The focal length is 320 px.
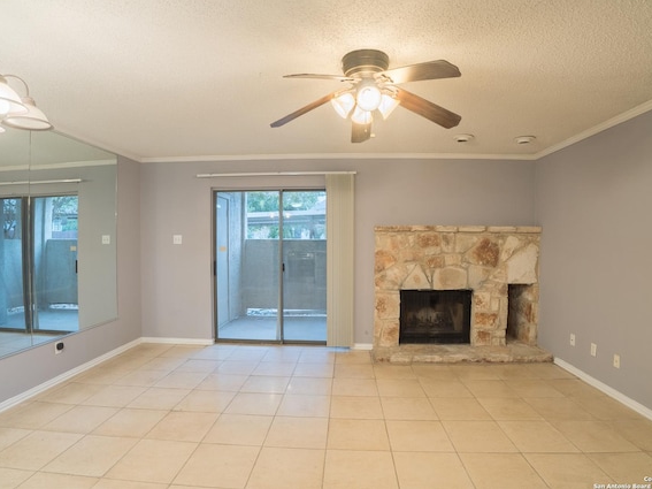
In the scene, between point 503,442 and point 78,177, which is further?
point 78,177

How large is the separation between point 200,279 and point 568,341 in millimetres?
4333

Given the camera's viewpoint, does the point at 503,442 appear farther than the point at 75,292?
No

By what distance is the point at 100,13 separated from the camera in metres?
1.53

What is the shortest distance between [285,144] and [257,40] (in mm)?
1882

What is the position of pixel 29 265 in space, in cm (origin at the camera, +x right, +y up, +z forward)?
(-274, -19, 296)

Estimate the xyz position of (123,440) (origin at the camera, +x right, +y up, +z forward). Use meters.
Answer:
(-1.43, -1.38, 2.27)

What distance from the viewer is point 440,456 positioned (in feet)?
6.97

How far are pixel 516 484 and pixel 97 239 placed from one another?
4.34 m

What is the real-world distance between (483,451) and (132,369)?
11.1ft

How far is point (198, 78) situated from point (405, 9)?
1387mm

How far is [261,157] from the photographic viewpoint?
413 centimetres

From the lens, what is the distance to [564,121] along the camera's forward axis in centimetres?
292

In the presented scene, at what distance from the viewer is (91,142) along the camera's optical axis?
138 inches

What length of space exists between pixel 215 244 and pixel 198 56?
2.75m

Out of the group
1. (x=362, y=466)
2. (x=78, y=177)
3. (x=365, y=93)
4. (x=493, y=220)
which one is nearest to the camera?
(x=365, y=93)

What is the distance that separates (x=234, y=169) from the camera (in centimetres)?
418

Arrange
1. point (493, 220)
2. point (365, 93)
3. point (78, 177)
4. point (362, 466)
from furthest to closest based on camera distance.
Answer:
point (493, 220), point (78, 177), point (362, 466), point (365, 93)

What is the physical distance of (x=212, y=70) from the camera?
2.06m

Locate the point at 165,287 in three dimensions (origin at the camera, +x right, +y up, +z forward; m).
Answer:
(-2.15, -0.57, 4.30)

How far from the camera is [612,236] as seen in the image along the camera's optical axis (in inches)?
114

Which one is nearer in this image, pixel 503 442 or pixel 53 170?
pixel 503 442

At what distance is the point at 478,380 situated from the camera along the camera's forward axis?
325 cm
